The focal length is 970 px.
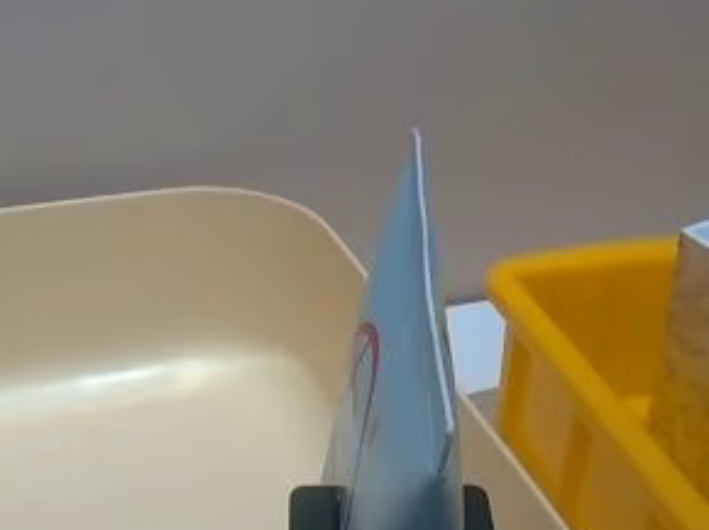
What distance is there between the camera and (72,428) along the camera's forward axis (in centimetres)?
36.9

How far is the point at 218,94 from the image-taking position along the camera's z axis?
0.384 meters

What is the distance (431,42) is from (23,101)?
0.163 metres

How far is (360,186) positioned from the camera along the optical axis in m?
0.425

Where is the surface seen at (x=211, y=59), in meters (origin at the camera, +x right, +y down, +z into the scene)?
(-0.055, -0.078, 0.376)

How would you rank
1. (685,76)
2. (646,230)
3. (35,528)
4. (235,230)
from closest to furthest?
(35,528) < (235,230) < (685,76) < (646,230)

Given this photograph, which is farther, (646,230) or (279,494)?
(646,230)

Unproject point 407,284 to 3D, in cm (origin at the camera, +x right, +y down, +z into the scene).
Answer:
(0.8, 0.3, 15.5)

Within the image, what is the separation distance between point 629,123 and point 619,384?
0.440 feet

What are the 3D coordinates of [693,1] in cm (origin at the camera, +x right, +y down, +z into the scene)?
(15.0, -11.7, 43.5)

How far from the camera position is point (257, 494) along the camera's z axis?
34.2cm

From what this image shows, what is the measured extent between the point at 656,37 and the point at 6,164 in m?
0.284

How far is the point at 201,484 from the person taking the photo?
346 millimetres

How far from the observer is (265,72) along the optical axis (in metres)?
0.385

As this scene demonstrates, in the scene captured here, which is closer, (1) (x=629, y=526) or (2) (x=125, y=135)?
(1) (x=629, y=526)

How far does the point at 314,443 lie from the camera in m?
0.362

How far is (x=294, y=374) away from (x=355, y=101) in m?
0.116

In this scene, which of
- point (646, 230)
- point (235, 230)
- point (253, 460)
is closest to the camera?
point (253, 460)

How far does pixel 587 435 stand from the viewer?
0.972ft

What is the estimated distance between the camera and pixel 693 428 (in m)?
0.329

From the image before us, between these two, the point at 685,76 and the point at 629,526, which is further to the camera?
the point at 685,76

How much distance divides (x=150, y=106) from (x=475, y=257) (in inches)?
6.81

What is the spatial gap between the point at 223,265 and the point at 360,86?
0.303ft
